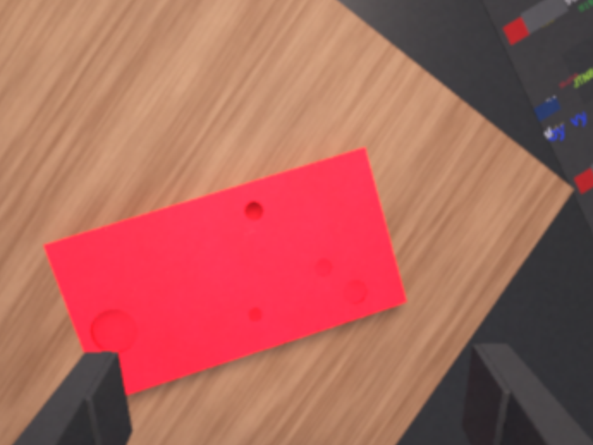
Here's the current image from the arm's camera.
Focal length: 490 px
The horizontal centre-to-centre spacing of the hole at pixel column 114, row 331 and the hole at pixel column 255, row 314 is 3.2 inches.
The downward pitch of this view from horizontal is 81 deg.
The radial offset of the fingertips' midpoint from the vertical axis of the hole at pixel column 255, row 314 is 0.9 inches.
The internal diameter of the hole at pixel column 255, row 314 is 0.3 inches.
